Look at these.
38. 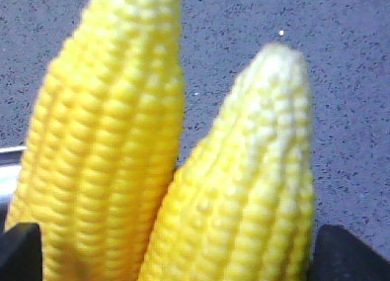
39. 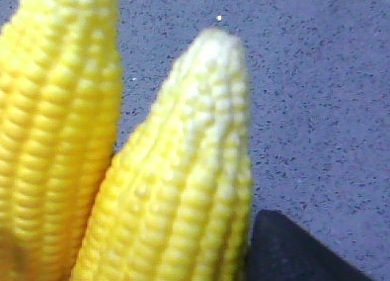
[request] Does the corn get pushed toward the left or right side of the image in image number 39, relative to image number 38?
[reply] left
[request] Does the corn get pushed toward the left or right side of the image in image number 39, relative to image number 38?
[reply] left
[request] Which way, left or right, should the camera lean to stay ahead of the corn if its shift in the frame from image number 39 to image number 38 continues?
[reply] right
